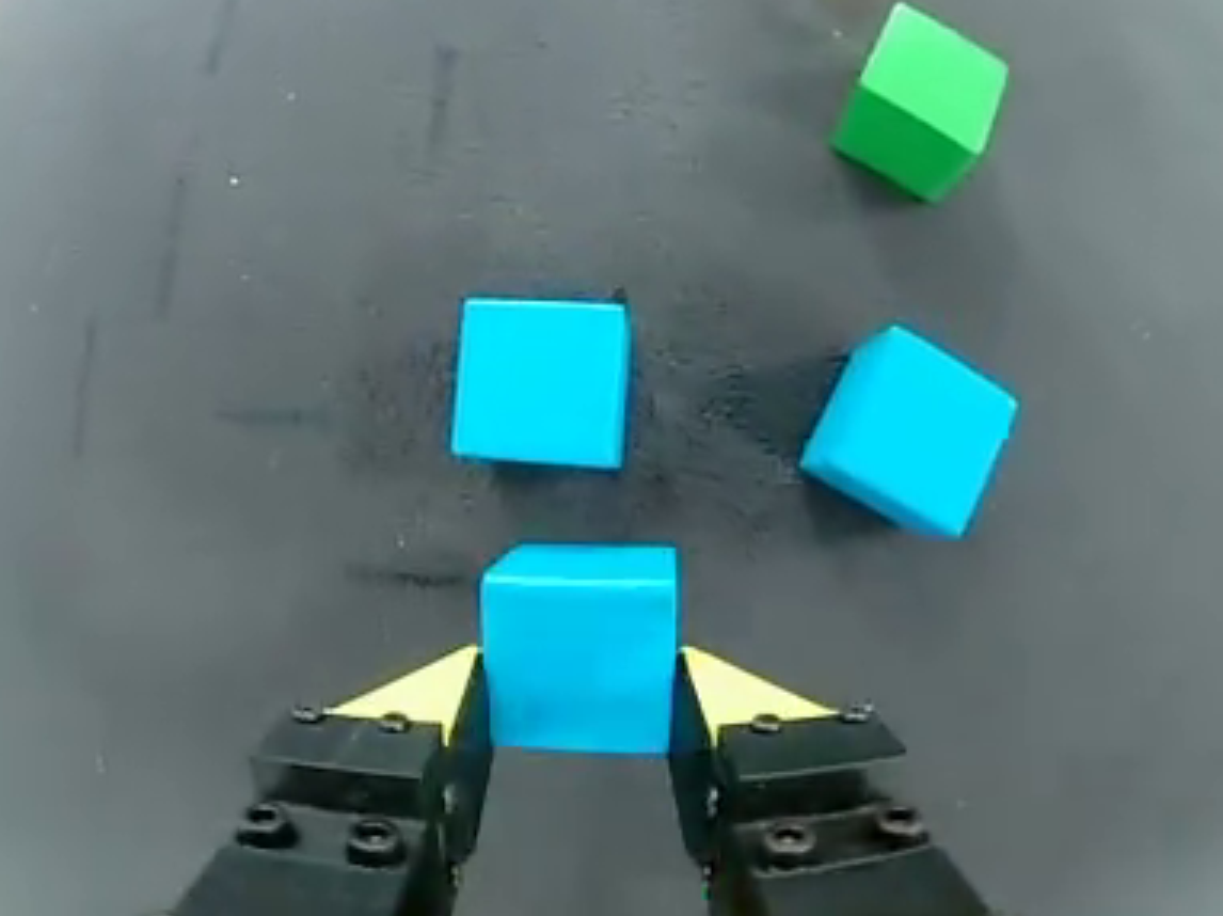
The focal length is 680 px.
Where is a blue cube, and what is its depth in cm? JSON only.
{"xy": [577, 635], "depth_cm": 9.7}
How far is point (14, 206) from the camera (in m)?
0.19
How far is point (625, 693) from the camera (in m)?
0.10
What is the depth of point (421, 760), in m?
0.07
